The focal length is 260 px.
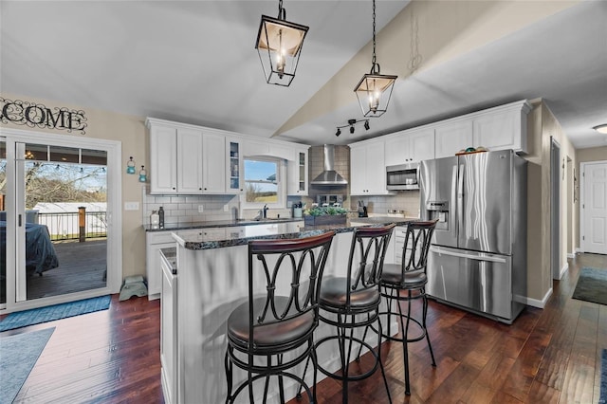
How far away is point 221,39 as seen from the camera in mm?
2811

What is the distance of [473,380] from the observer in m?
1.84

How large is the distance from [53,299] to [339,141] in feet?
16.2

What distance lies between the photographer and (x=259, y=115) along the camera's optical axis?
4195 mm

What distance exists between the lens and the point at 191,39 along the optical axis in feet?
8.98

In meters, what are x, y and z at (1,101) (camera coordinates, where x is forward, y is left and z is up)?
(2.91, 3.40, 1.13)

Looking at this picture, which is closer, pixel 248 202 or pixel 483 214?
pixel 483 214

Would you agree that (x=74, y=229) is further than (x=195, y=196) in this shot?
No

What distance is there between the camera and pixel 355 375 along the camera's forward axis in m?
1.89

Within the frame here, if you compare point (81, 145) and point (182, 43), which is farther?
point (81, 145)

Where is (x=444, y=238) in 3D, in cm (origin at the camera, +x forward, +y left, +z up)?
(317, -173, -45)

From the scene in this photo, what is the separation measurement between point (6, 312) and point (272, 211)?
362cm

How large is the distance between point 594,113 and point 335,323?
4.62 meters

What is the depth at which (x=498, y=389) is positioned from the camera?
177cm

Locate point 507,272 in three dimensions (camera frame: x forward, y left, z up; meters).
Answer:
(2.69, -2.13, -0.74)

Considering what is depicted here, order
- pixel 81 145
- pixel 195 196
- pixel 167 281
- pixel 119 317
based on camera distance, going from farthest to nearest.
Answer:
pixel 195 196, pixel 81 145, pixel 119 317, pixel 167 281

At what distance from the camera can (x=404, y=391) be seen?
5.70ft

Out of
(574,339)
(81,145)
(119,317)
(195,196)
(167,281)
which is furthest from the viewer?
(195,196)

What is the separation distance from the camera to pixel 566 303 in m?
3.17

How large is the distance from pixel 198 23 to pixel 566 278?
20.6 feet

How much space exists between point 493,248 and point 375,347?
5.57 ft

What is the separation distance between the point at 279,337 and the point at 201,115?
3695mm

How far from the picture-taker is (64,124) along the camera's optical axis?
3.22 m
